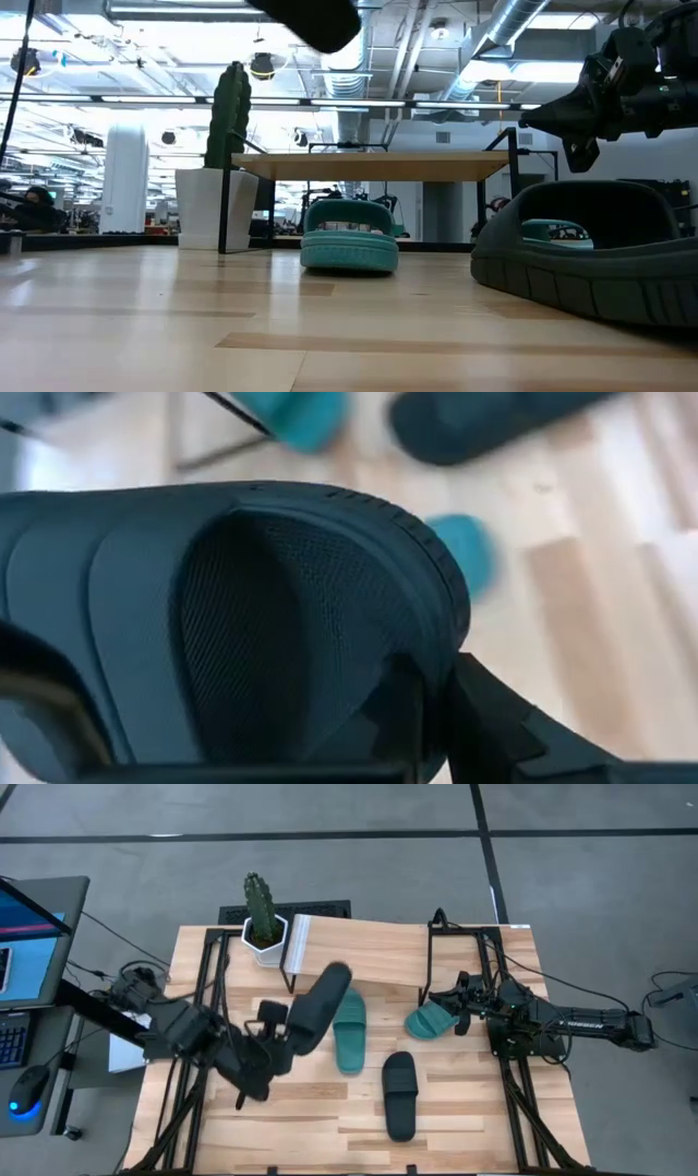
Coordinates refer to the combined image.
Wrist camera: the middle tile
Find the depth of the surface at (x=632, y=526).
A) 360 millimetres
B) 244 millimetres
A

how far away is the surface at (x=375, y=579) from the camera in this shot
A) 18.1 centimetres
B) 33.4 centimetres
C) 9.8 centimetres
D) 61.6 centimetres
C

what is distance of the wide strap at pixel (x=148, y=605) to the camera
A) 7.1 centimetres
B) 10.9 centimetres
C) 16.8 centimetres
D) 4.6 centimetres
B

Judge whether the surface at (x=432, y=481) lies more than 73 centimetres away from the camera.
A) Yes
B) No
B

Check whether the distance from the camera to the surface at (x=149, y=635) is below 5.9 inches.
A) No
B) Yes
B

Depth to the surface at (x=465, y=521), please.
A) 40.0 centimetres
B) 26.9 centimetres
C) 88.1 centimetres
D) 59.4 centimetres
A

